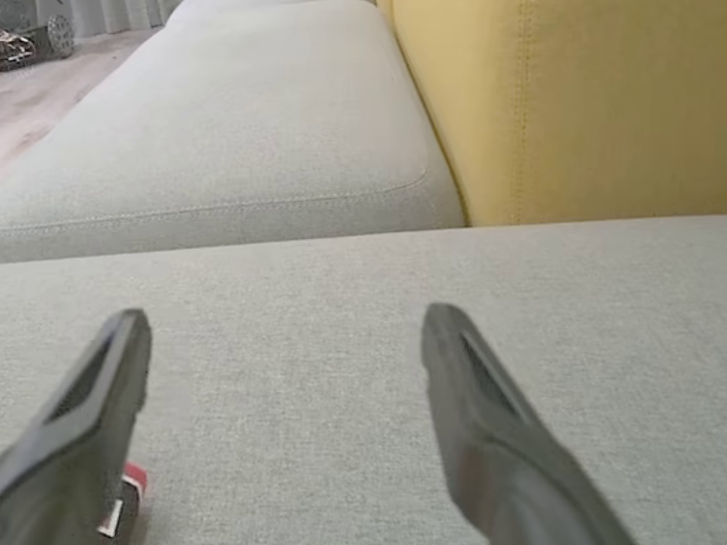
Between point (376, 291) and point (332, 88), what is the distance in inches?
21.86

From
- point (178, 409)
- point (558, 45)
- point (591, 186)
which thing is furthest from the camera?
point (591, 186)

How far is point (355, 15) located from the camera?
55.02 inches

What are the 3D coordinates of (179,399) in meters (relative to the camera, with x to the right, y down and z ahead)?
(-0.098, 0.068, 0.348)

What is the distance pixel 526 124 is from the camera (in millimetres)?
617

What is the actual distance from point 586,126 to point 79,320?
44.5 cm

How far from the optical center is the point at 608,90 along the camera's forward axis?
58.7cm

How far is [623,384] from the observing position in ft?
1.144

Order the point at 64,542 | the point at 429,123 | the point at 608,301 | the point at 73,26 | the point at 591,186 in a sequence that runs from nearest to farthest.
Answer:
the point at 64,542
the point at 608,301
the point at 591,186
the point at 429,123
the point at 73,26

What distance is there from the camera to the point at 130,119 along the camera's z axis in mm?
857

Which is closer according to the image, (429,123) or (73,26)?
(429,123)

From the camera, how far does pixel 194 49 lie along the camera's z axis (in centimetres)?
117.3

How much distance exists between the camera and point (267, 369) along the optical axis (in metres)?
0.364

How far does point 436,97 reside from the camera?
878 mm

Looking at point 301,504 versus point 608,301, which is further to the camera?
point 608,301

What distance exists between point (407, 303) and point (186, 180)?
383mm

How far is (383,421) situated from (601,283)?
0.182 metres

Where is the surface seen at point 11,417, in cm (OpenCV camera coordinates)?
(-19.0, 7.9, 34.2)

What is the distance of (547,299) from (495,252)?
0.073 meters

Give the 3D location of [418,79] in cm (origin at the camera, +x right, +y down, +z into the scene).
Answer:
(8.2, -29.4, 104.6)

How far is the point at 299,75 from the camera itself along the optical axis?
96.7 cm

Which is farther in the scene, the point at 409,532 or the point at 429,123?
the point at 429,123

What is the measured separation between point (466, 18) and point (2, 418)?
558 mm
